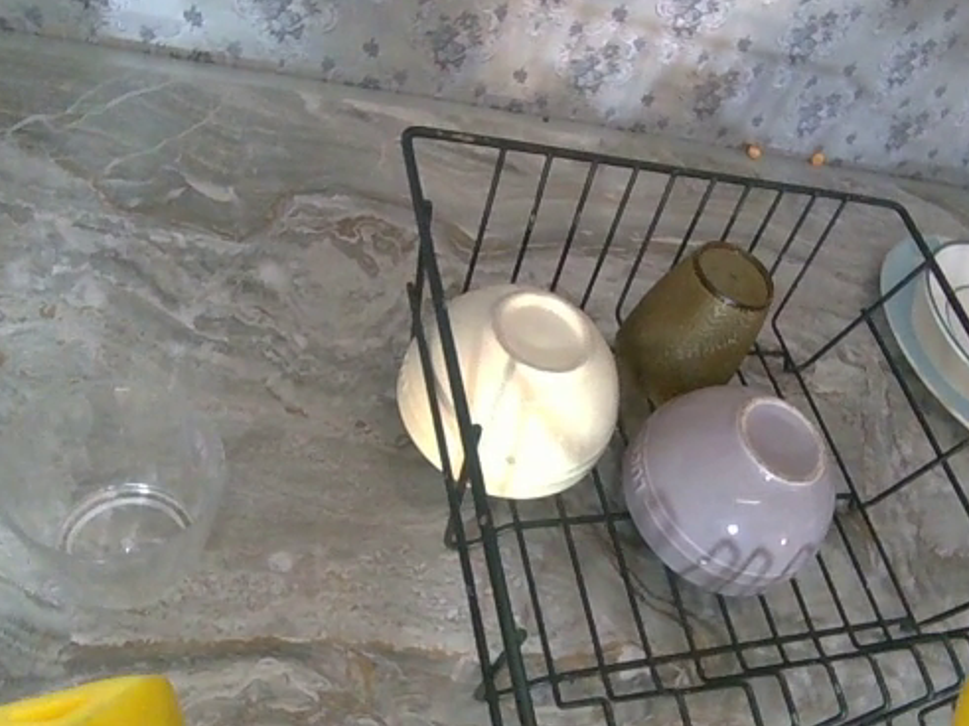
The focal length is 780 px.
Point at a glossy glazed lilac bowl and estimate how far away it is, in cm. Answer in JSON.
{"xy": [727, 468], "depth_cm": 36.8}
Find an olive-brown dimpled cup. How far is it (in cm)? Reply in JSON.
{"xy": [691, 330], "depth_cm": 41.7}
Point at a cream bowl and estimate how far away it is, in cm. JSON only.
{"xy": [533, 356], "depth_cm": 35.7}
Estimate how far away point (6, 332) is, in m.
0.363
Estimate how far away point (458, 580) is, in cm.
38.1
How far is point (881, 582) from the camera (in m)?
0.481
